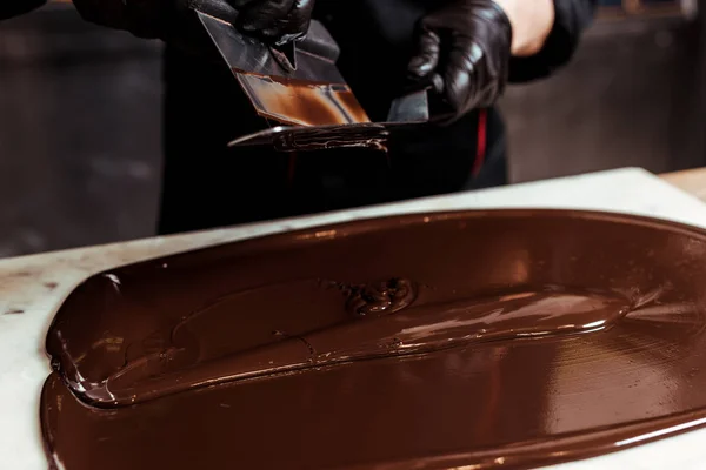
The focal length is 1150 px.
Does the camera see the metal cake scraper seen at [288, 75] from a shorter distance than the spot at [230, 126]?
Yep.

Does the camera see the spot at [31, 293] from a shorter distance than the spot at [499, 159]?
Yep.

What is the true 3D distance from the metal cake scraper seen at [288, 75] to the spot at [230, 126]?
Around 0.310 meters, point to point.

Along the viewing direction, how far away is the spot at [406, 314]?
It's 1.119 meters away.

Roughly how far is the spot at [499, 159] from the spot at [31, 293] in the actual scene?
approx 0.660 meters

